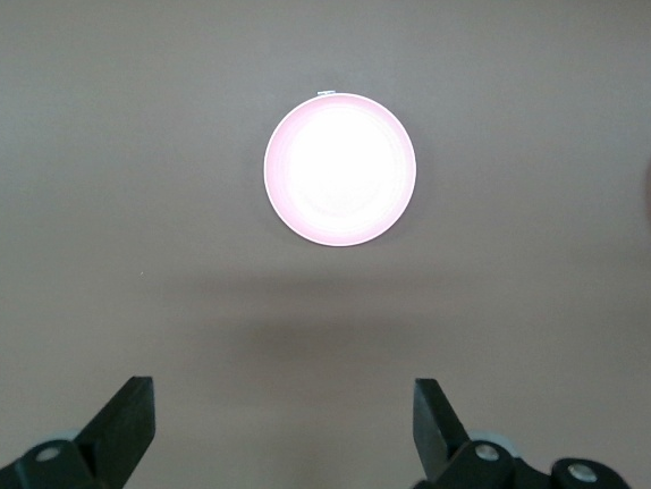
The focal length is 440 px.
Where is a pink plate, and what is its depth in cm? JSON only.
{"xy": [338, 170], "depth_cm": 59.2}
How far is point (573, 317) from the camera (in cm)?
60.7
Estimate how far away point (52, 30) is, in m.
0.59
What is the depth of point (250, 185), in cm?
60.2
